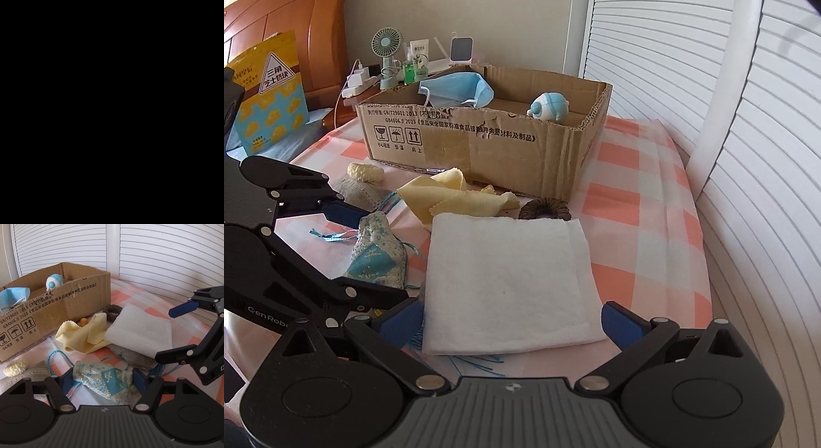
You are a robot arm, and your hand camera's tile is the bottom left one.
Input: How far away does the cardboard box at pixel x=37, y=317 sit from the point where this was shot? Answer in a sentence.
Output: Seen from the camera, the cardboard box at pixel x=37, y=317 lies at a depth of 16.9 centimeters.
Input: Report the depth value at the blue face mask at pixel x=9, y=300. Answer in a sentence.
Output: From the viewpoint of this photo, the blue face mask at pixel x=9, y=300 is 24.0 centimeters away.
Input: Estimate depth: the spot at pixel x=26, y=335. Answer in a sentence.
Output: The estimated depth of the spot at pixel x=26, y=335 from the camera is 17.1 centimeters.
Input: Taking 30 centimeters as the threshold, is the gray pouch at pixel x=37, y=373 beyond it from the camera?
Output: Nope
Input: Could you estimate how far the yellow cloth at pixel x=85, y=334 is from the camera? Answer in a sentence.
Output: Along the camera's viewing axis, the yellow cloth at pixel x=85, y=334 is 17.9 centimeters out.
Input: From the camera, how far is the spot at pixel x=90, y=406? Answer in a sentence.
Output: In camera coordinates, the spot at pixel x=90, y=406 has a depth of 5.9 centimeters.
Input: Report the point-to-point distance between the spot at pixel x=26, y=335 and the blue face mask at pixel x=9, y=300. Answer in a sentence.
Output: The distance from the spot at pixel x=26, y=335 to the blue face mask at pixel x=9, y=300 is 16.9 centimeters.
